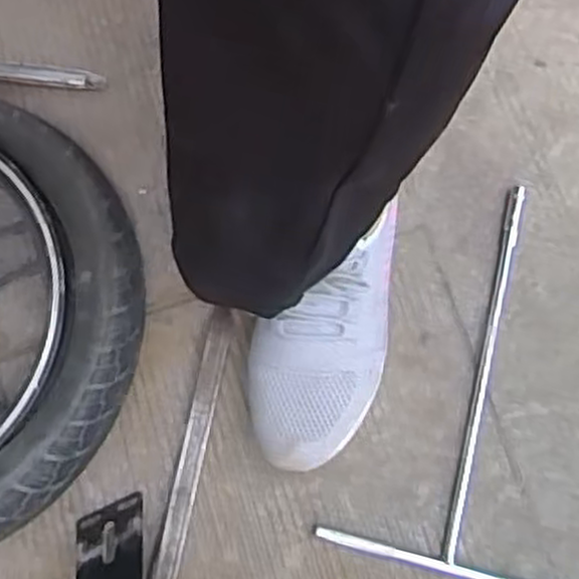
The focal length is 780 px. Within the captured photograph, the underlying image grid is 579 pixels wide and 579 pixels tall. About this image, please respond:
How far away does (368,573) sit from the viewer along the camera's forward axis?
1.895 ft

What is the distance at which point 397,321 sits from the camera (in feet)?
2.025

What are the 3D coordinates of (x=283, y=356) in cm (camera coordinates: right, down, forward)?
(-0.5, 4.6, 56.1)

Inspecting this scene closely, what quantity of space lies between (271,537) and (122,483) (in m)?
0.117

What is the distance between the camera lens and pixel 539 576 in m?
0.574

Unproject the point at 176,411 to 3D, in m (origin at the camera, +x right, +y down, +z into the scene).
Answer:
(-0.086, 0.091, 0.602)

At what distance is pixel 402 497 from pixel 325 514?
58mm

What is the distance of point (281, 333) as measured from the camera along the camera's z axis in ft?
1.824

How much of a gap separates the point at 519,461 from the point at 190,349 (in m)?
0.259

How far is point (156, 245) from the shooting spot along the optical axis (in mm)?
634

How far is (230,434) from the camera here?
60.0 cm

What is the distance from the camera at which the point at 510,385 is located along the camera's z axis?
2.000 ft

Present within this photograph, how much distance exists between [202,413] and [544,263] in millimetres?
294

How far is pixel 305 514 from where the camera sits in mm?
586

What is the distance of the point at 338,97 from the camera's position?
0.265m

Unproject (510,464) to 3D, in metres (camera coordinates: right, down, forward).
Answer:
(0.161, 0.127, 0.597)

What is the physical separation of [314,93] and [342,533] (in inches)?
15.57
